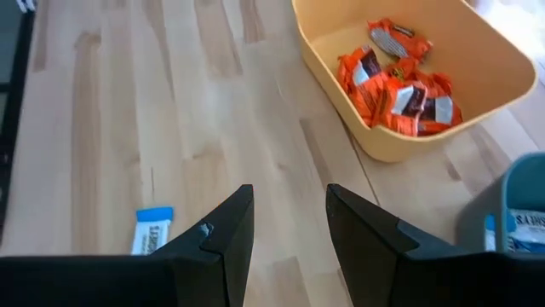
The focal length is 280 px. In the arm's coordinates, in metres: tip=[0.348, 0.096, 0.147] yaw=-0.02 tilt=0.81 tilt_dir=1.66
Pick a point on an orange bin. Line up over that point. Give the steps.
Orange bin: at (489, 68)
Where the gripper would land: (302, 247)
Error right in the image ≈ 0.178 m
Error up in the image ≈ 0.147 m
Image right, in the arm's axes = (cos(yaw), sin(yaw)) = (cos(-0.02), sin(-0.02)) = (1.000, -0.020)
Image up, in the arm's axes = (-sin(yaw), cos(yaw)) = (0.020, 1.000)
Move = error right * image right + error up * image up = 0.178 * (1.000, -0.020) + 0.147 * (0.020, 1.000) = (0.181, 0.143) m
Target = tip + move = (0.348, 0.096) + (0.181, 0.143) = (0.529, 0.239) m
Distance to move = sqrt(0.181^2 + 0.143^2) = 0.231 m
Already lined up (within 0.02 m)? 0.231 >= 0.02, so no
